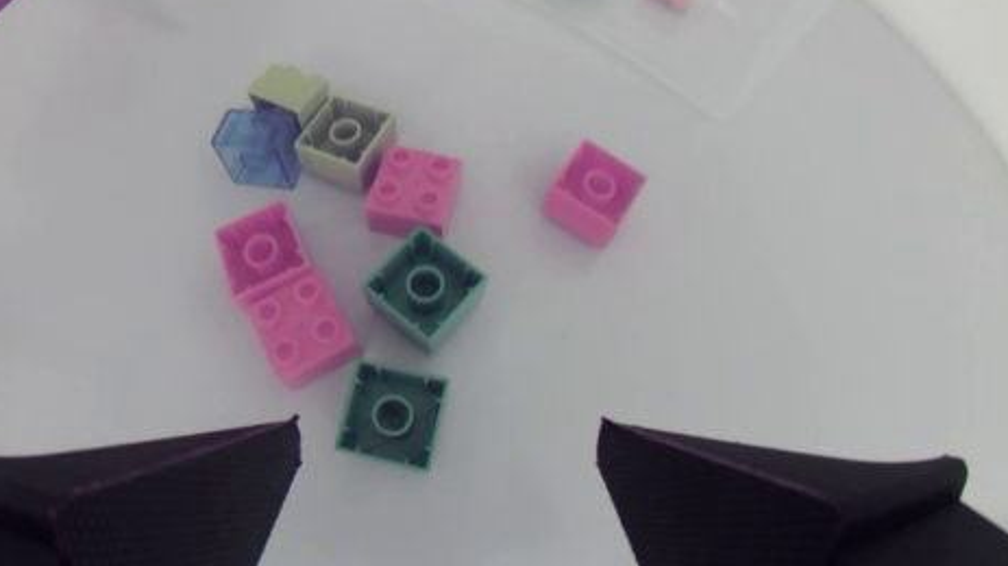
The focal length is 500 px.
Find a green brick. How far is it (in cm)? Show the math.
Pixel: (390, 425)
Edges: (346, 404), (438, 425)
Size in the image = sqrt((438 - 346)^2 + (425 - 404)^2) = 94 px
Actual size ≈ 3.1 cm
Distance from the camera = focal length * actual size / size in the image = 500 * 3.1 / 94 = 16.5 cm
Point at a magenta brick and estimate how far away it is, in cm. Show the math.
Pixel: (588, 199)
Edges: (560, 174), (623, 213)
Size in the image = sqrt((623 - 560)^2 + (213 - 174)^2) = 74 px
Actual size ≈ 3.0 cm
Distance from the camera = focal length * actual size / size in the image = 500 * 3.0 / 74 = 20.3 cm
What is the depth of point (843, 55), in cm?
27.5
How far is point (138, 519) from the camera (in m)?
0.051
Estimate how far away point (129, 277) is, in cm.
19.1
